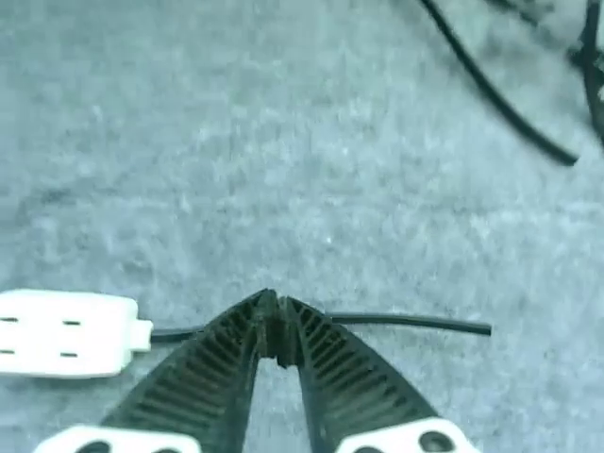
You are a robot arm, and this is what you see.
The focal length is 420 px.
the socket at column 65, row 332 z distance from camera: 16cm.
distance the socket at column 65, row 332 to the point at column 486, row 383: 17cm.
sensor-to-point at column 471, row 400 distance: 18cm.
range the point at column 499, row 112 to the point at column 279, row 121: 10cm.
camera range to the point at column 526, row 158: 19cm.
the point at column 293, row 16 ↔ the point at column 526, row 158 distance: 13cm.
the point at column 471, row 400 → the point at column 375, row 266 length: 7cm.
